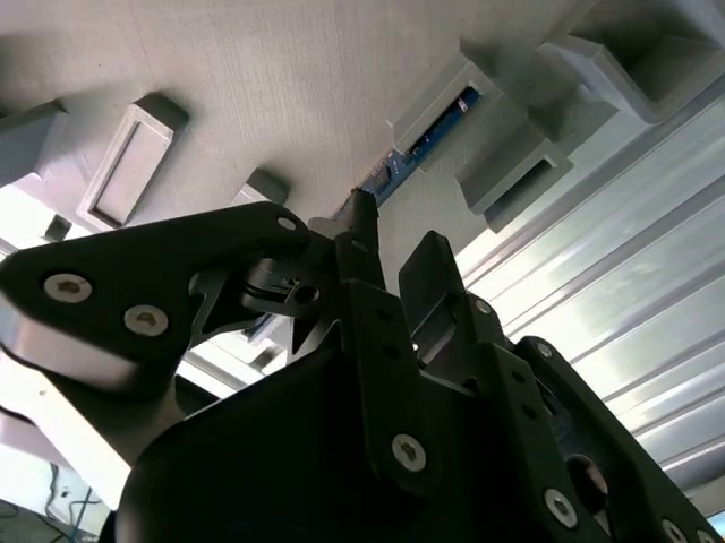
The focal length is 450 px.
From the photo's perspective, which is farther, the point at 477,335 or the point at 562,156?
the point at 562,156

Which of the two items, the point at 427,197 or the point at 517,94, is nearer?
the point at 517,94

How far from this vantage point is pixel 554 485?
0.237ft

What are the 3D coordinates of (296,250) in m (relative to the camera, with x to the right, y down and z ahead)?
(-0.016, -0.004, 0.115)

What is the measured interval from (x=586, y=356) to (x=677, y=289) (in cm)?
5.5

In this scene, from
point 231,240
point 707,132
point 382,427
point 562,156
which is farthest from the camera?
point 707,132

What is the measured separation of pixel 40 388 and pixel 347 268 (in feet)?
0.211

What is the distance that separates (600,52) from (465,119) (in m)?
0.041

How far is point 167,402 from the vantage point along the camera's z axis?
73 millimetres

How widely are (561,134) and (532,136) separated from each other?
23mm

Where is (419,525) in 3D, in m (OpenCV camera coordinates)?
(0.008, 0.037, 0.064)

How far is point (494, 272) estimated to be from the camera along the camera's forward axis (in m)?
0.210

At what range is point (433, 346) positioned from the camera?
12.7 centimetres

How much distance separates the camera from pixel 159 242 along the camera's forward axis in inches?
3.55

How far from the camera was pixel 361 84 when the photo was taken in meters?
0.161

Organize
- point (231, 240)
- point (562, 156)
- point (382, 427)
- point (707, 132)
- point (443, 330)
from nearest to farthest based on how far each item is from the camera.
1. point (382, 427)
2. point (231, 240)
3. point (443, 330)
4. point (562, 156)
5. point (707, 132)

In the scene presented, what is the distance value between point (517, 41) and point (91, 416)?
16.0 cm

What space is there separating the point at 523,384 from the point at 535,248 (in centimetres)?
12.0

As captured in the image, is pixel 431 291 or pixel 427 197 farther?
pixel 427 197

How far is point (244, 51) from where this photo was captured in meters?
0.156

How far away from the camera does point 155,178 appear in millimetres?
185

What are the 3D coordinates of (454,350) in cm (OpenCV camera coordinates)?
(2.4, 2.1, 11.6)

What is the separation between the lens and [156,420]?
0.069 metres
